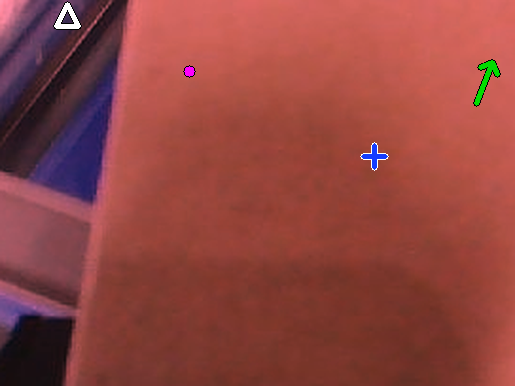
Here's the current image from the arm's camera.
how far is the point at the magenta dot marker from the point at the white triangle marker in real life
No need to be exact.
38 centimetres
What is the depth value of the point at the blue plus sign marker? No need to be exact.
8 centimetres
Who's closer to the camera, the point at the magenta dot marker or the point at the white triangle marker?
the point at the magenta dot marker
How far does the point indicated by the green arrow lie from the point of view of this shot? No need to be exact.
7 centimetres
